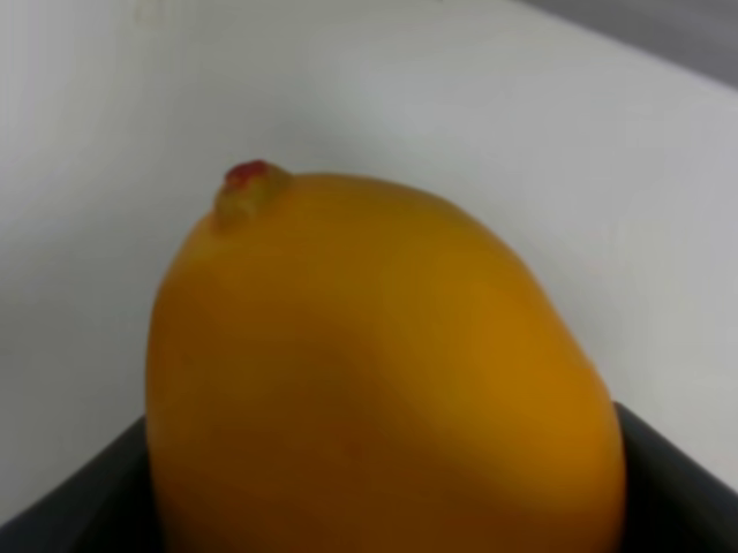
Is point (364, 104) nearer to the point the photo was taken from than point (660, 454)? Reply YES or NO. NO
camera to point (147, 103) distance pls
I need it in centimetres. 17.7cm
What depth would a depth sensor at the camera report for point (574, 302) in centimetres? 16.8cm
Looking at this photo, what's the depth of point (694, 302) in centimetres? 16.9cm
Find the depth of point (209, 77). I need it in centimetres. 17.9cm
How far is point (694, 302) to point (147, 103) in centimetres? 14.4cm
